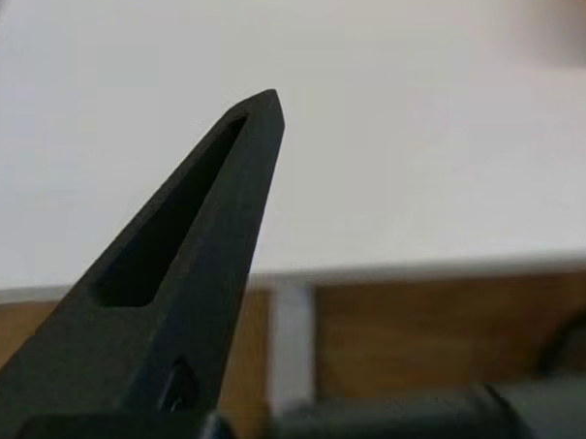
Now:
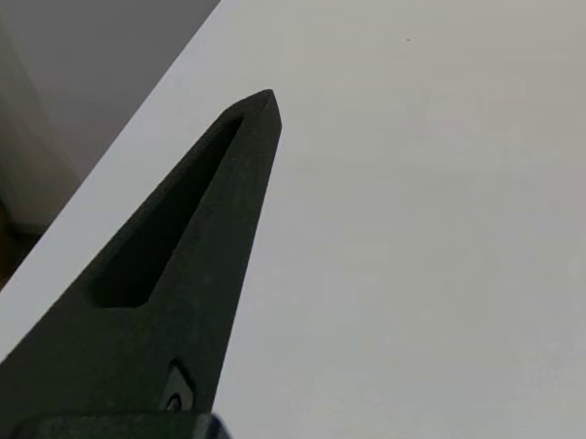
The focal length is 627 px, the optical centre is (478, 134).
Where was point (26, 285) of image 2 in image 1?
out of view
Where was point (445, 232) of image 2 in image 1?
[320, 84]
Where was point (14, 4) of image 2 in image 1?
out of view
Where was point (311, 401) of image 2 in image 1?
hidden
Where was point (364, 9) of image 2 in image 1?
out of view
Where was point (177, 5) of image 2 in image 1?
out of view
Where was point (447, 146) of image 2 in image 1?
[316, 7]
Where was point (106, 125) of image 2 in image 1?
out of view
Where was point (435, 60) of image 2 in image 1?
out of view
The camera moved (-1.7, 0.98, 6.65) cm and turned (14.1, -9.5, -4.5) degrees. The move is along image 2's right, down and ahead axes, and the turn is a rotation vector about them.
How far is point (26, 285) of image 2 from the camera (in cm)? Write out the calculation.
Match in image 1: out of view, so can't triangulate
Depth by eye ≈ 31.3 cm
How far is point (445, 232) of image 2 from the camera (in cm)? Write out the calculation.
Match in image 1: (320, 84)
Lens distortion: small
Without the rotation = (320, 84) rotated by (-14.1, 9.5, 4.5) degrees = (425, 231)
Disparity in x = 425 - 445 = -20 px
Pixels from centre = 425 - 478 = -53 px
Depth = (focal length × move right - pixels from centre × move ahead) / disparity = (627 × (-1.7) - (-53) × 6.65) / (-20) = (-1065.9 - (-352.45)) / (-20) = -713.45 / (-20) = 35.7 cm
